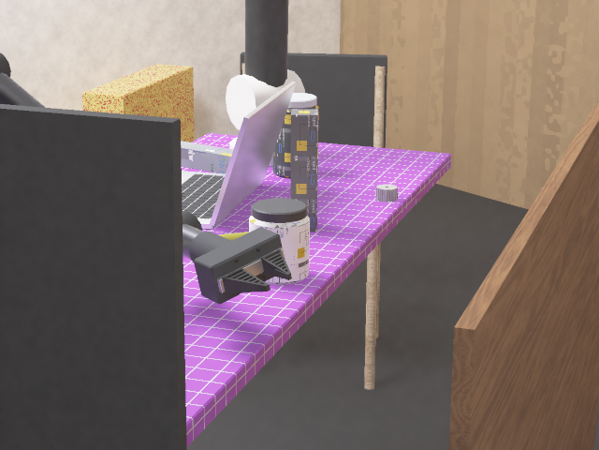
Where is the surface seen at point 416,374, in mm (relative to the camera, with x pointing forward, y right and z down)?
(3756, 330, 419)

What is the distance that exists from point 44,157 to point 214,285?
349mm

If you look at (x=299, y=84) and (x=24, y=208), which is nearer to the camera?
(x=24, y=208)

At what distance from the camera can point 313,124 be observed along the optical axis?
2081 millimetres

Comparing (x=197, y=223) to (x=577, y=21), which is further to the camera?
(x=577, y=21)

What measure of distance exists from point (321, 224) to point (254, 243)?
507 mm

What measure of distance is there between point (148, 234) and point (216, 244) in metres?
0.353

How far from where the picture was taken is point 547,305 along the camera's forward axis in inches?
69.91

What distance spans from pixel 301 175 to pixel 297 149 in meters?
0.043

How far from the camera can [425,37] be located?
18.464ft

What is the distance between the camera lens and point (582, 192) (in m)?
2.041

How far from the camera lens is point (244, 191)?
228.0 cm

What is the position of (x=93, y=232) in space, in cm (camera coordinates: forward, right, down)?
(137.5, -21.2, 0.8)

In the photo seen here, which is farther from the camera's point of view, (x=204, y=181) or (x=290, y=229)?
(x=204, y=181)

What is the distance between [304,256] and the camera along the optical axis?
189.1 cm

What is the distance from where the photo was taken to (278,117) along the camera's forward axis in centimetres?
231.6

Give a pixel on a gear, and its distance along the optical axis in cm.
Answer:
(387, 193), 229.8 cm

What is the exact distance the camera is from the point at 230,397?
157.8cm
